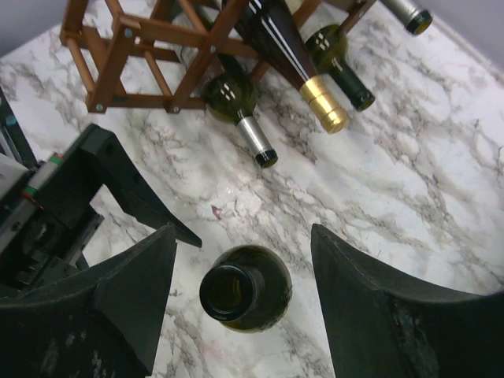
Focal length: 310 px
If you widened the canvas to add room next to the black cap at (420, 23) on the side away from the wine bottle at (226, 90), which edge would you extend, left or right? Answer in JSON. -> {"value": "right"}
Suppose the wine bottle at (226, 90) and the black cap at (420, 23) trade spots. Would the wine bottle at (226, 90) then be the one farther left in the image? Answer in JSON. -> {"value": "no"}
